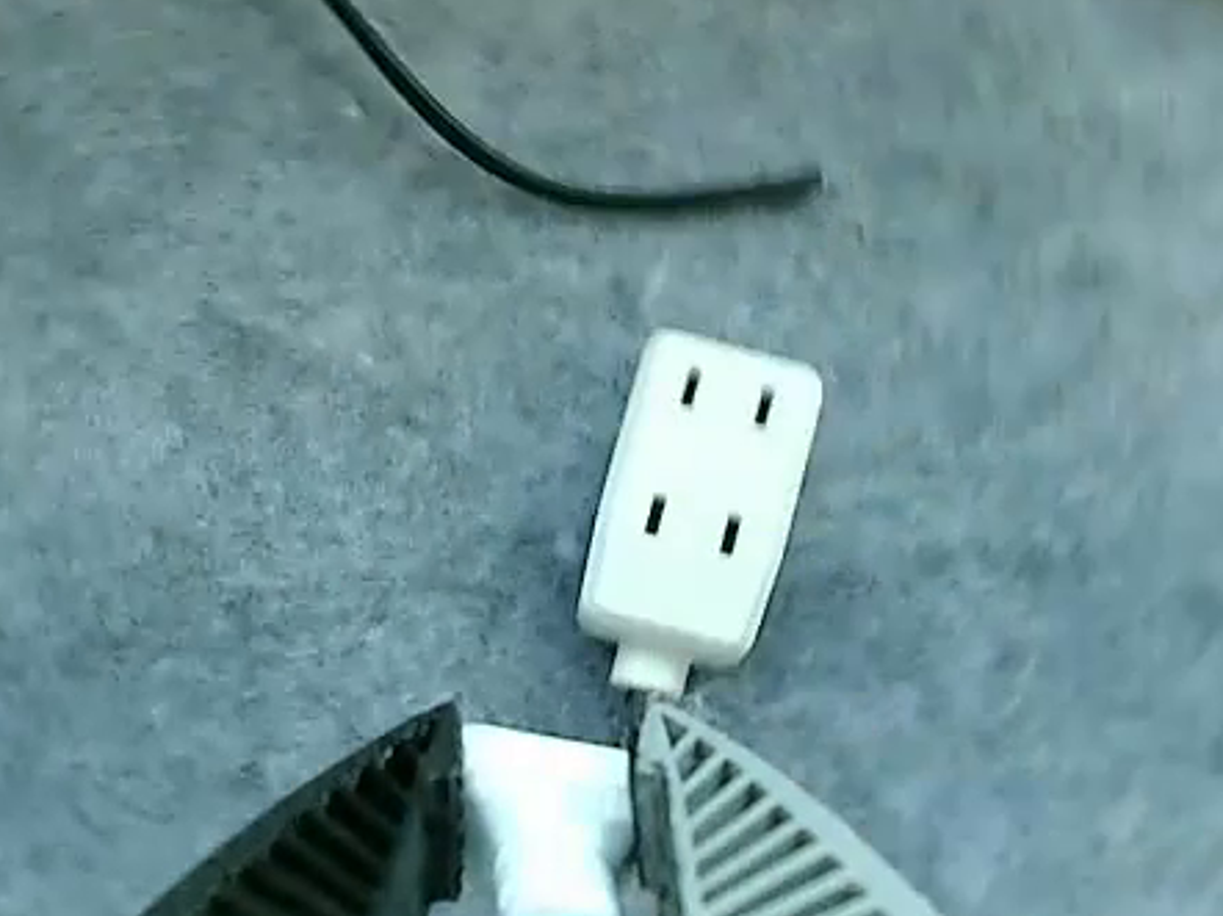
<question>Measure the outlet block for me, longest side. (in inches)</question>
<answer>2.3 in.</answer>
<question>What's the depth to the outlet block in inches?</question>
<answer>7.7 in.</answer>
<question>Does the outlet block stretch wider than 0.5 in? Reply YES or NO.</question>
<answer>YES.</answer>
